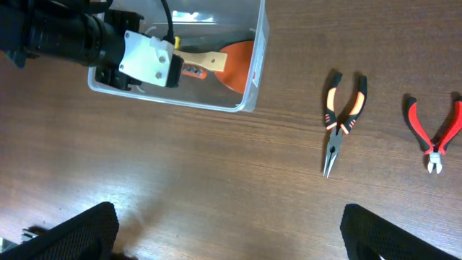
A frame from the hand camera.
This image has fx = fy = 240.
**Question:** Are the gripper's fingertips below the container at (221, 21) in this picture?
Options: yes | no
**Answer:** yes

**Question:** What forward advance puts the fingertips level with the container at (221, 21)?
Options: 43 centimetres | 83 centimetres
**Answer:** 43 centimetres

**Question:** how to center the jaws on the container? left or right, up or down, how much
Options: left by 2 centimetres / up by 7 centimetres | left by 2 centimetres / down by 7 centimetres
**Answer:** left by 2 centimetres / up by 7 centimetres

